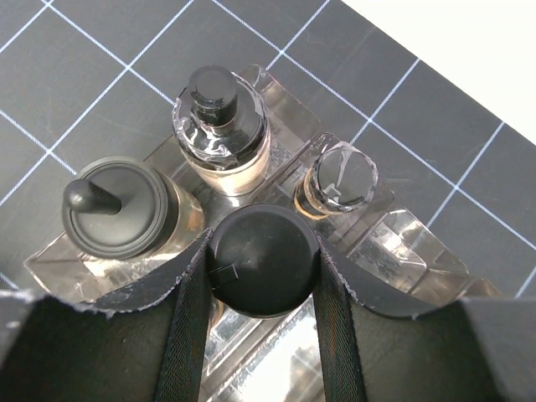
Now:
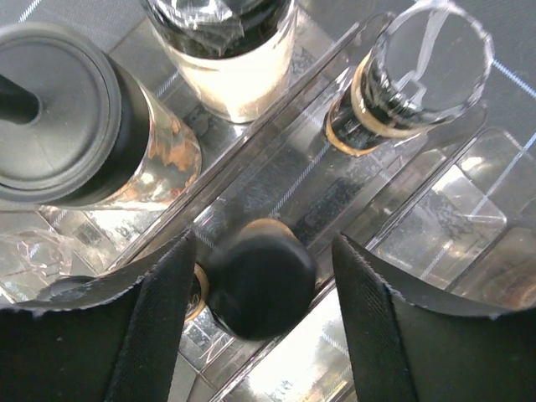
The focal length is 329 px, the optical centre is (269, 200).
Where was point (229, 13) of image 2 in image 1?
[229, 153]
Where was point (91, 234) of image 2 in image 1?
[120, 277]
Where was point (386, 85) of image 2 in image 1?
[319, 190]
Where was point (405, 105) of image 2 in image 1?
[329, 201]
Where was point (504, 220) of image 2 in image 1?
[424, 266]
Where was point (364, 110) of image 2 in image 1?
[311, 199]
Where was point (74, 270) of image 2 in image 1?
hidden
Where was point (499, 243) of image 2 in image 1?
[421, 282]
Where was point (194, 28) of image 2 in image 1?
[209, 160]
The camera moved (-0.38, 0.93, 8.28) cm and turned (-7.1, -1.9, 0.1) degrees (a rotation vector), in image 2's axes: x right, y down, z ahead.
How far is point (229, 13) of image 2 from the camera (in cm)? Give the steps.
In image 1: (229, 153)
Lens distortion: small
Without the rotation = (229, 153) rotated by (7.1, 1.9, -0.1) degrees = (239, 111)
Shift in y = 111 − 13 = 98 px
Pixels from centre = 111 − 200 = -89 px
Depth = (focal length × move down − pixels from centre × move ahead) / shift = (329 × 0.93 − (-89) × 8.28) / 98 = (305.97 − (-736.92)) / 98 = 1042.89 / 98 = 10.6 cm
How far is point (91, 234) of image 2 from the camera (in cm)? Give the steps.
In image 1: (120, 277)
Lens distortion: small
Without the rotation = (120, 277) rotated by (7.1, 1.9, -0.1) degrees = (136, 234)
Shift in x = 136 − 91 = 45 px
Pixels from centre = 136 − 269 = -133 px
Depth = (focal length × move right − pixels from centre × move ahead) / shift = (329 × (-0.38) − (-133) × 8.28) / 45 = (-125.02 − (-1101.24)) / 45 = 976.22 / 45 = 21.7 cm
